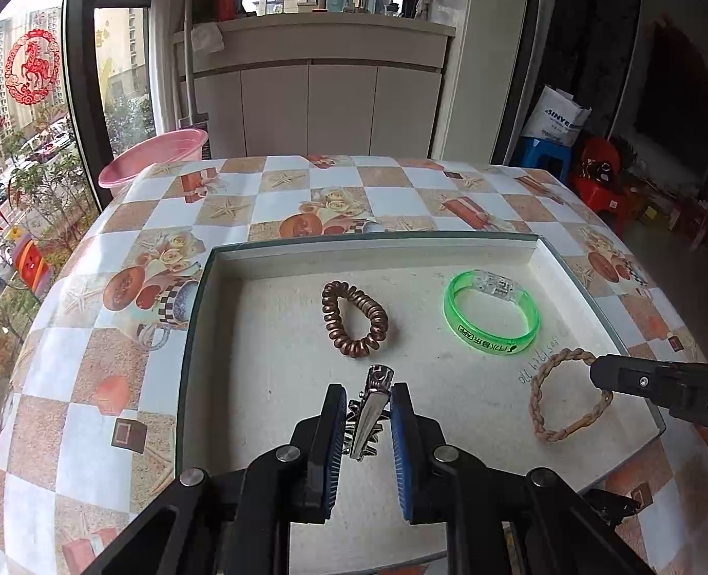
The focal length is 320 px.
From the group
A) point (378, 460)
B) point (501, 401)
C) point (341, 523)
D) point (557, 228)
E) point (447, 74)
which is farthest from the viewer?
point (447, 74)

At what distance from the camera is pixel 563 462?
143mm

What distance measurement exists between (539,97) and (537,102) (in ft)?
0.12

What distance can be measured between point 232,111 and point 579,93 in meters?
1.92

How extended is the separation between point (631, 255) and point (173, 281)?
552mm

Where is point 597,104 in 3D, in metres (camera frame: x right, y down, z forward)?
(1.557, -1.252, 1.348)

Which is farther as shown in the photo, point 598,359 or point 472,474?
point 598,359

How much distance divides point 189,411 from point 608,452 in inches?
10.45

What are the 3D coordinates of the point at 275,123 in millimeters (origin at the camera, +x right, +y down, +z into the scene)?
(-352, -737, 1255)

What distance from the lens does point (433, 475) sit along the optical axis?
0.07 metres

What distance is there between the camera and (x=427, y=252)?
0.841ft

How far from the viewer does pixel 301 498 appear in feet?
0.20

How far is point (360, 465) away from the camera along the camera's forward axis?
0.15m

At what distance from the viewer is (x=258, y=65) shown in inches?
40.95

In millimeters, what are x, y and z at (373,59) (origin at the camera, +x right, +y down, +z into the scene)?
(68, -964, 1083)

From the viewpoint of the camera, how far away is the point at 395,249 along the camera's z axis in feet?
0.82

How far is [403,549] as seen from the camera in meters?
0.12

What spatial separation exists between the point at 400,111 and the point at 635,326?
133.8cm

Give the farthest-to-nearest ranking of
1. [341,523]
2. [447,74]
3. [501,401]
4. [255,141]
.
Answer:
[255,141]
[447,74]
[501,401]
[341,523]

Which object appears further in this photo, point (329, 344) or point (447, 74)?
point (447, 74)

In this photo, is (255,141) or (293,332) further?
(255,141)

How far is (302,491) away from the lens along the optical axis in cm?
6.4

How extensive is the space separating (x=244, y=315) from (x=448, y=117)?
1336 mm
